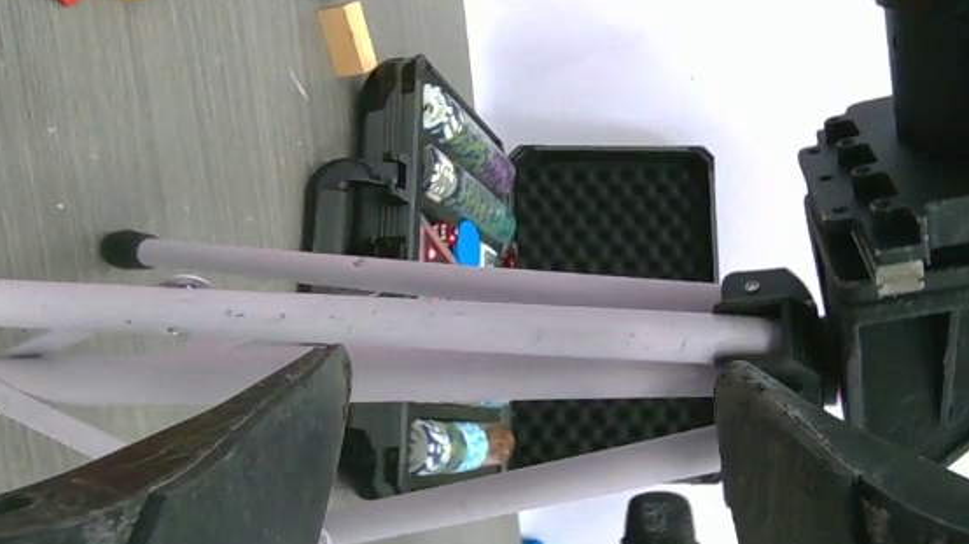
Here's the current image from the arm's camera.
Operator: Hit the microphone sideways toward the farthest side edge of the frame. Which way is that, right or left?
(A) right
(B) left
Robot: B
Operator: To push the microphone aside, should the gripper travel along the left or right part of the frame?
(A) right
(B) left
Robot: A
